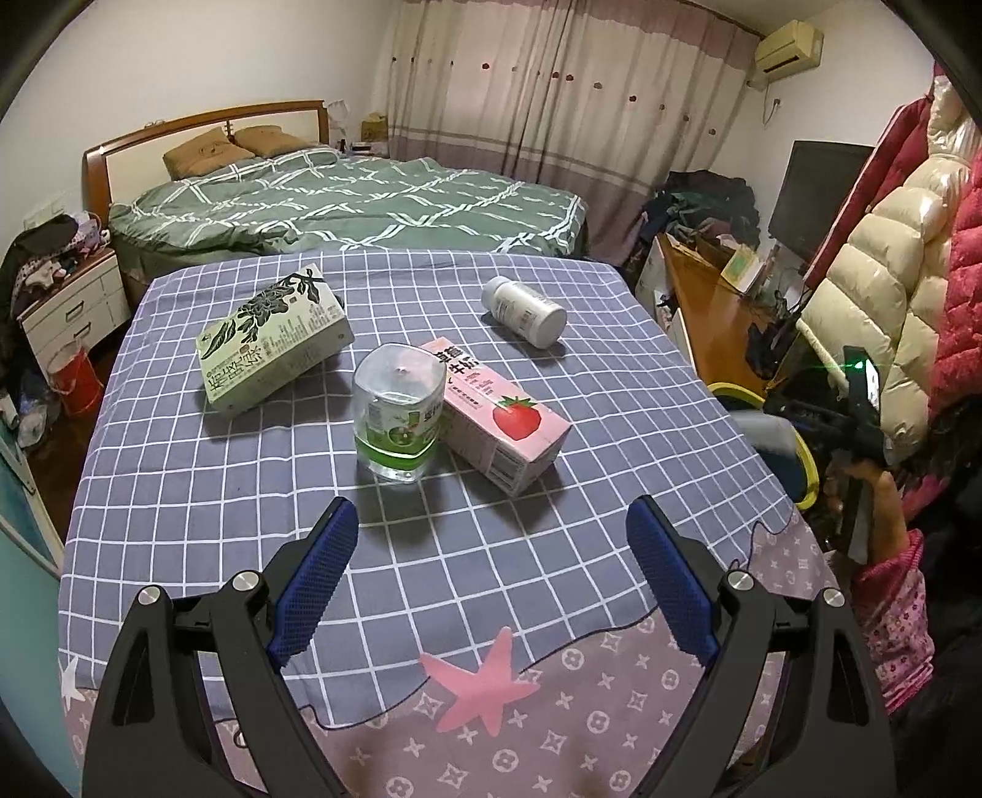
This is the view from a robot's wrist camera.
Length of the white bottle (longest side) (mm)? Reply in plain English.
The estimated length of the white bottle is 92 mm.
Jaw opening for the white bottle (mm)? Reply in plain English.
To fit around the white bottle, the fingers should spread 46 mm.
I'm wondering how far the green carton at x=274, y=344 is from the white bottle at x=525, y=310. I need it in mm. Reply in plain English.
The actual distance between the white bottle and the green carton at x=274, y=344 is close to 221 mm.
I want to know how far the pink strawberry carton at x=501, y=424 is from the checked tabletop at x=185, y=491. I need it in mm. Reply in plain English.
The direct distance between the pink strawberry carton at x=501, y=424 and the checked tabletop works out to 213 mm.
